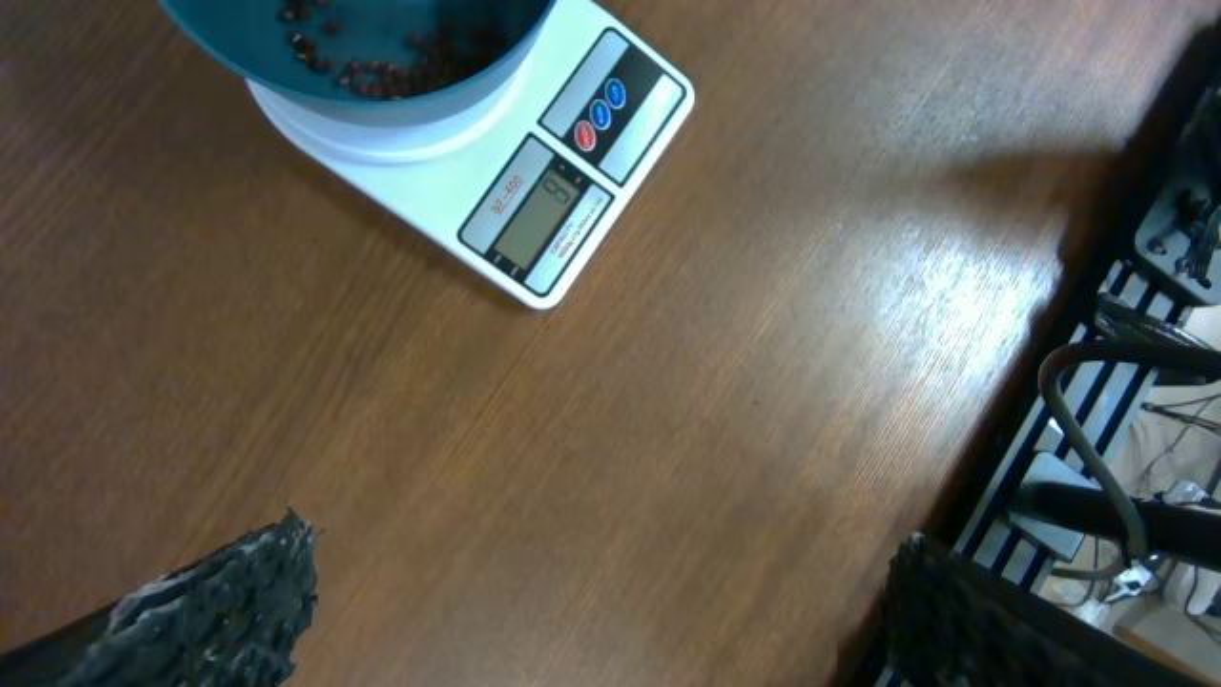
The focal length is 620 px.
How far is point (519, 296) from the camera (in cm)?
32.2
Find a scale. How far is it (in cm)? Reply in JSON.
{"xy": [510, 178], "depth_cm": 31.9}
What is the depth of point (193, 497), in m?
0.31
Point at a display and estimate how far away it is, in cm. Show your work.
Location: (554, 197)
Opposite edges: (510, 258), (565, 180)
Span in the image = sqrt((565 - 510)^2 + (258 - 180)^2) = 95 px
Physical span: about 5.0 cm
Depth = focal length * physical span / span in the image = 620 * 5.0 / 95 = 32.6 cm
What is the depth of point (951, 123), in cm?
38.0
